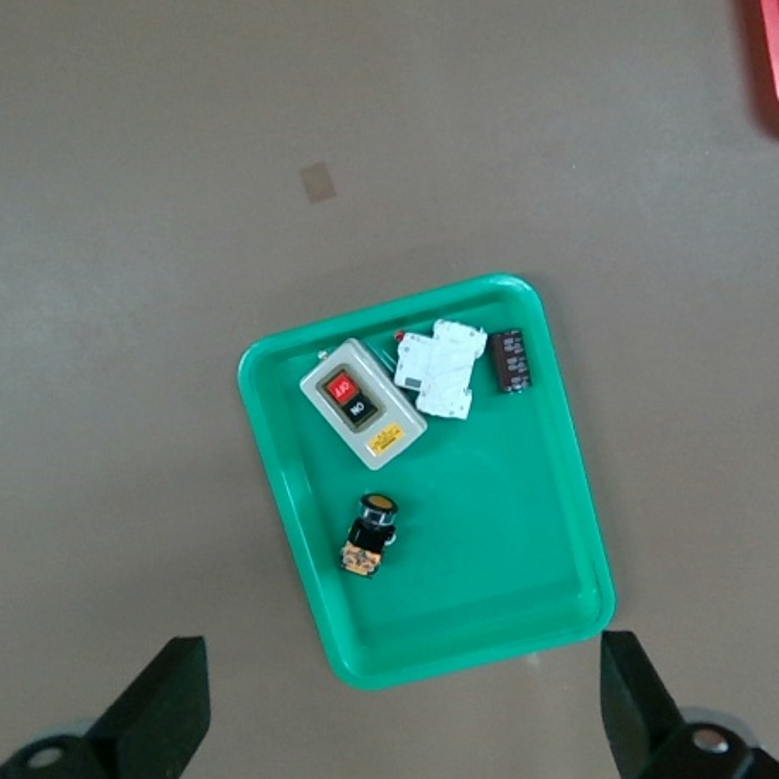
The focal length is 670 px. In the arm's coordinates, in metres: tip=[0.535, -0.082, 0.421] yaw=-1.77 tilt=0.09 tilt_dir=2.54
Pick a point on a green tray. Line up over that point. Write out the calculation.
Green tray: at (556, 472)
Spot straight below the gripper: (454, 389)
Gap right in the picture ≈ 0.088 m
Gap up in the picture ≈ -0.080 m
Picture right, in the arm's axes = (cos(yaw), sin(yaw)) = (cos(-1.77), sin(-1.77)) = (-0.198, -0.980)
Picture up, in the arm's axes = (-sin(yaw), cos(yaw)) = (0.980, -0.198)
Move = gap right · picture right + gap up · picture up = 0.088 · (-0.198, -0.980) + (-0.080) · (0.980, -0.198) = (-0.096, -0.070) m
Goal = tip + move = (0.535, -0.082) + (-0.096, -0.070) = (0.439, -0.152) m
Distance to move = √((-0.096)² + (-0.070)²) = 0.119 m
Lined up before the move (within 0.02 m)? 0.119 ≥ 0.02, so no
